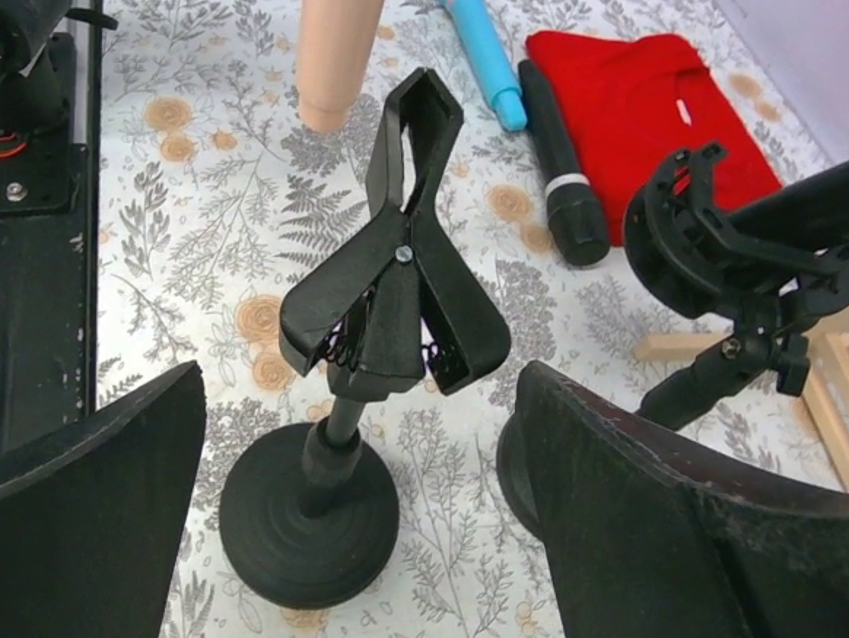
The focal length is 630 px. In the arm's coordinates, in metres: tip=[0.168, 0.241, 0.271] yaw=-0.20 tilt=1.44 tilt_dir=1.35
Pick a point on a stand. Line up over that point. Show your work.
Stand: at (410, 292)
Where the gripper would land: (360, 376)
Offset right in the picture: about 0.009 m
Offset up in the picture: about 0.012 m
Picture right, in the arm's axes = (cos(yaw), sin(yaw)) = (cos(-0.20), sin(-0.20)) = (0.980, -0.199)
Picture up, in the arm's axes = (-sin(yaw), cos(yaw)) = (0.199, 0.980)
Move = offset right * picture right + offset up * picture up = 0.009 * (0.980, -0.199) + 0.012 * (0.199, 0.980) = (0.011, 0.010) m
New position = tip + move = (0.168, 0.241) + (0.011, 0.010) = (0.179, 0.251) m
Length of the move = sqrt(0.011^2 + 0.010^2) = 0.015 m
Lined up before the move (within 0.02 m)? 0.015 < 0.02, so yes
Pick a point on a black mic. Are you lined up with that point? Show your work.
Black mic: at (574, 208)
Where the gripper would land: (360, 376)
Offset right in the picture: about 0.198 m
Offset up in the picture: about 0.262 m
Picture right, in the arm's axes = (cos(yaw), sin(yaw)) = (cos(-0.20), sin(-0.20)) = (0.980, -0.199)
Picture up, in the arm's axes = (-sin(yaw), cos(yaw)) = (0.199, 0.980)
Move = offset right * picture right + offset up * picture up = 0.198 * (0.980, -0.199) + 0.262 * (0.199, 0.980) = (0.246, 0.217) m
New position = tip + move = (0.168, 0.241) + (0.246, 0.217) = (0.414, 0.458) m
Length of the move = sqrt(0.246^2 + 0.217^2) = 0.328 m
Lined up (within 0.02 m)? 0.328 >= 0.02, so no
